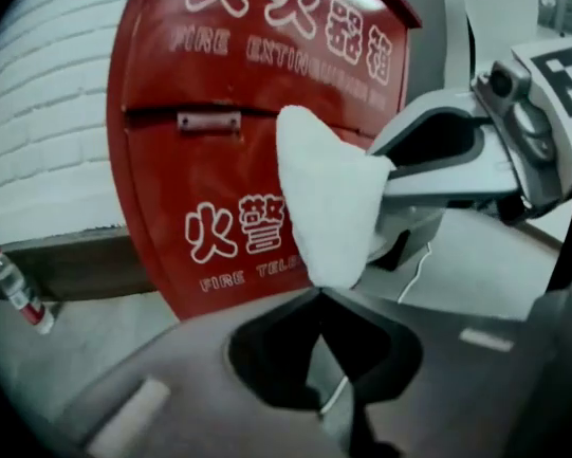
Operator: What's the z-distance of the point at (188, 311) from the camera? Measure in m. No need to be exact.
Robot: 0.16 m
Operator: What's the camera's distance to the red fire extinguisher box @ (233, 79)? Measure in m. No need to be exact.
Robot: 0.08 m
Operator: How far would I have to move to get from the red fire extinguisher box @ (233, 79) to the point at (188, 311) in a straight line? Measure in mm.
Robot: 223 mm
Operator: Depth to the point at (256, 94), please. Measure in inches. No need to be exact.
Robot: 4 in
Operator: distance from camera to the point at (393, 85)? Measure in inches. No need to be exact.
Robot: 5 in
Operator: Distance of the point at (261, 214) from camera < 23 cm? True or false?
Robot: true
